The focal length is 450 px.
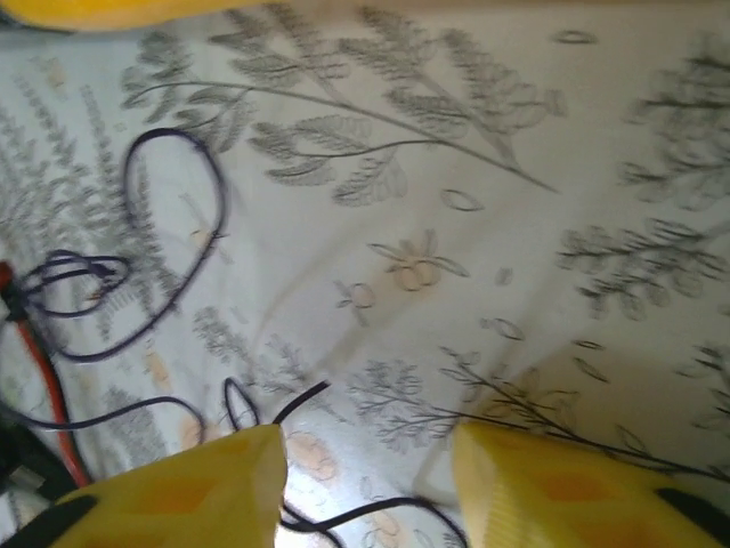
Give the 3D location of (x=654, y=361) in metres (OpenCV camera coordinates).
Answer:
(0.042, 0.013, 0.065)

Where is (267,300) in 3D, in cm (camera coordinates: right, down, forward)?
(-2.5, 0.7, 11.2)

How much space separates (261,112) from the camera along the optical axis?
3.62 inches

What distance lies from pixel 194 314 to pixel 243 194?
4.9 centimetres

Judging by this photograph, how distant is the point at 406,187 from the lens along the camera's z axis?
7.9 cm

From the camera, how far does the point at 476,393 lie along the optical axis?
0.085 m

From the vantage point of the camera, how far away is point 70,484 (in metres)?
0.298

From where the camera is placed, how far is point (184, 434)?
0.552ft

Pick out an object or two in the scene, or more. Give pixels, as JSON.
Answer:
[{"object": "purple strand", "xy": [299, 400]}]

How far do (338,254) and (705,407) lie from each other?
0.067 meters

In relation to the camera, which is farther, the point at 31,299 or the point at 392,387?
the point at 31,299

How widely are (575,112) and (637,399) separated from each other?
0.145 feet

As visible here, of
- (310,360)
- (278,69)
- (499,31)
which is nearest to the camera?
(499,31)

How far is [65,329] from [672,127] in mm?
237

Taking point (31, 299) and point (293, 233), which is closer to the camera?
point (293, 233)

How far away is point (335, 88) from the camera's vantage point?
8.0 cm

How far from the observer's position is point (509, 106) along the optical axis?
0.212 ft

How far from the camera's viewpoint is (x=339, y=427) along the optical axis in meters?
0.113
